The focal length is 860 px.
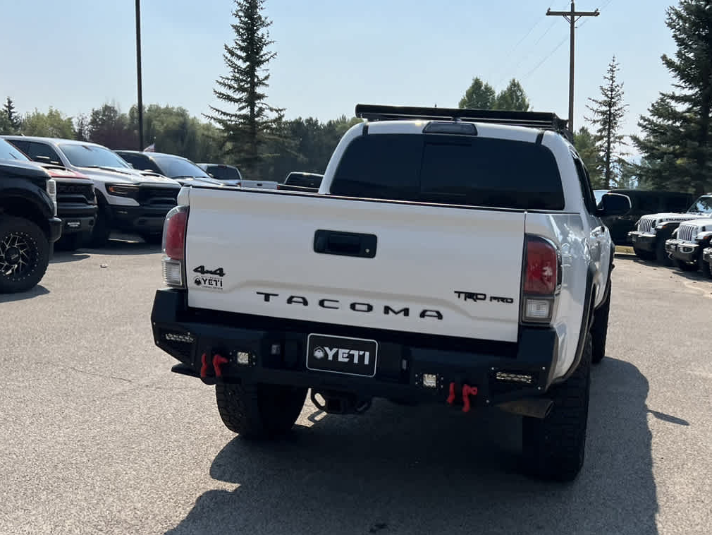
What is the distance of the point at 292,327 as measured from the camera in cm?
412

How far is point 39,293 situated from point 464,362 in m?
8.37

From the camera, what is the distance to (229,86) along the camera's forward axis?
66.8 meters

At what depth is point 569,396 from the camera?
424 cm

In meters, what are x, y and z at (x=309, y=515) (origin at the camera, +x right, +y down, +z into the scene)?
(-0.22, 1.18, 4.08)

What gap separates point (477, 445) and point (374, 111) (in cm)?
261

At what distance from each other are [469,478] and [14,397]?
10.8ft

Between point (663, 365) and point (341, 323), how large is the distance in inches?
198

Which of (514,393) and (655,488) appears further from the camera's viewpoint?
(655,488)

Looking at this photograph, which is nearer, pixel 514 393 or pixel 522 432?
pixel 514 393

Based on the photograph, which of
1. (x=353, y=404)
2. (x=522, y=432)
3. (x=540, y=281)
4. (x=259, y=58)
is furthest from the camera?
(x=259, y=58)

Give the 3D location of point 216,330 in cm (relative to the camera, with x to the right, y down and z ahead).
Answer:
(-66, 30, 411)

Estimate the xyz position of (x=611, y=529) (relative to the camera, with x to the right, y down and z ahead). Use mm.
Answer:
(1214, 1242, 3985)

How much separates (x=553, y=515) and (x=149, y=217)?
13.9 meters

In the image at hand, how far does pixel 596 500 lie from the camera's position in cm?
437

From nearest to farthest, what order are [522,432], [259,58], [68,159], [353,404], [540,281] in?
1. [540,281]
2. [353,404]
3. [522,432]
4. [68,159]
5. [259,58]

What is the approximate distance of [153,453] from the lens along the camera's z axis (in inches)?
194

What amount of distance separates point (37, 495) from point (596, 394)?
13.9 ft

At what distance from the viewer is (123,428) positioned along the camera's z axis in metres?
5.39

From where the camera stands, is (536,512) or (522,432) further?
(522,432)

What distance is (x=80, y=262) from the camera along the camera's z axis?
48.8 feet

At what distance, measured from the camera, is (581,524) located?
4.06 metres

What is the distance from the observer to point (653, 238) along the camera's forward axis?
21595 mm
